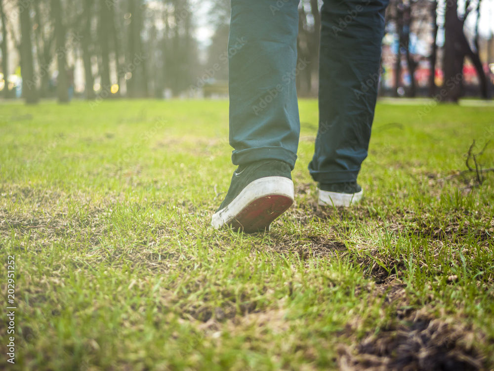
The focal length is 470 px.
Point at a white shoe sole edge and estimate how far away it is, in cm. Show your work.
Position in the image: (252, 196)
Opposite edges: (211, 220), (290, 179)
Span in the image = sqrt((290 - 211)^2 + (220 - 179)^2) = 89 px
True span: about 18.4 cm
Depth = focal length * true span / span in the image = 470 * 18.4 / 89 = 97.2 cm
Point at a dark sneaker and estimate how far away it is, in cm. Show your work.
Position in the image: (256, 196)
Opposite edges: (217, 228), (289, 166)
Span in the image = sqrt((289 - 217)^2 + (228 - 166)^2) = 95 px
True span: about 20.2 cm
Depth = focal length * true span / span in the image = 470 * 20.2 / 95 = 99.9 cm
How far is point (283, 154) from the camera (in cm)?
101.3
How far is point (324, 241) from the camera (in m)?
1.08
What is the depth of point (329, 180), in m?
1.31
